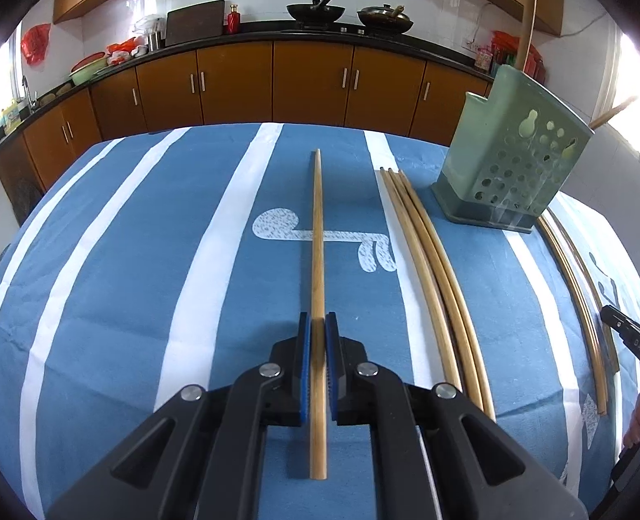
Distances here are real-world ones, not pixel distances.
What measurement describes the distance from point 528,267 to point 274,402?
240 millimetres

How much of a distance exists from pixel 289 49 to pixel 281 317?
1263mm

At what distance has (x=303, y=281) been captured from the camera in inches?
5.90

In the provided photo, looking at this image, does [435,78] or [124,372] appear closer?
[124,372]

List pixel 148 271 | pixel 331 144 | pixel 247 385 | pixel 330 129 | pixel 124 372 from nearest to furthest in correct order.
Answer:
pixel 247 385 < pixel 124 372 < pixel 148 271 < pixel 331 144 < pixel 330 129

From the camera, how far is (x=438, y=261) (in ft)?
0.54

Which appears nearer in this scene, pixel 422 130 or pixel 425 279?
pixel 425 279

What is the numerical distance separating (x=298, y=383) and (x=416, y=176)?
0.783 ft

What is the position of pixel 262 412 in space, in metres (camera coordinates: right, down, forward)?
(-0.016, 0.043, 0.061)

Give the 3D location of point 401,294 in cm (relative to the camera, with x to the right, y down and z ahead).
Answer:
(5.1, 2.1, 15.0)

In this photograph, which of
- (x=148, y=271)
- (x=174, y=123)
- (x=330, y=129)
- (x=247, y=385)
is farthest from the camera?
(x=174, y=123)

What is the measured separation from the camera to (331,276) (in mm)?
154

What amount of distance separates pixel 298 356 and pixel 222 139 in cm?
27.1

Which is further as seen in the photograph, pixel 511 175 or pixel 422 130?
pixel 422 130

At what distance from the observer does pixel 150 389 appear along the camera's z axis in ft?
0.32

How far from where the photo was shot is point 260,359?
11.8 centimetres

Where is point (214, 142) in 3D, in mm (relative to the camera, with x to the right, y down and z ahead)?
(-123, -137, 255)

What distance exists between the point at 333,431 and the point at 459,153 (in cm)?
22.1

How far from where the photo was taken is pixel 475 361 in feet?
0.39

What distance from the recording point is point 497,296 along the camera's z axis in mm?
154

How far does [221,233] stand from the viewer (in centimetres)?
16.8

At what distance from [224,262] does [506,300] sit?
0.20 meters

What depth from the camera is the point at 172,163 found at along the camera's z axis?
225mm
